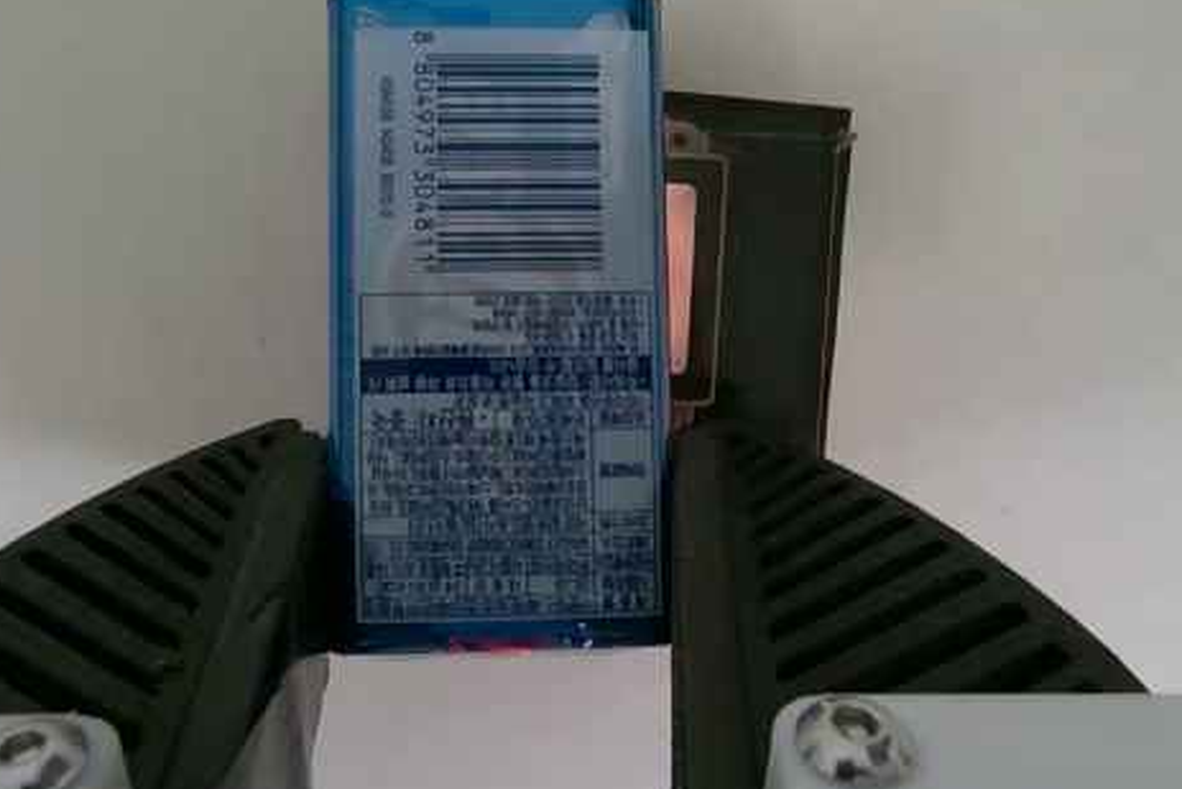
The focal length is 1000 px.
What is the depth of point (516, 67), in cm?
11.5
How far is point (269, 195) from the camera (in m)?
0.14
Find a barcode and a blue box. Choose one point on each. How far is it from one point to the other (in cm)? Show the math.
Barcode: at (516, 159), depth: about 11.5 cm
Blue box: at (514, 340), depth: about 11.6 cm
Difference in the image plane: about 2.1 cm
Depth difference = 11.6 - 11.5 = 0.1 cm
Straight-line distance = sqrt(difference in the image plane^2 + depth difference^2) = sqrt(2.1^2 + 0.1^2) = 2.1 cm
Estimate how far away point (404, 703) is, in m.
0.15
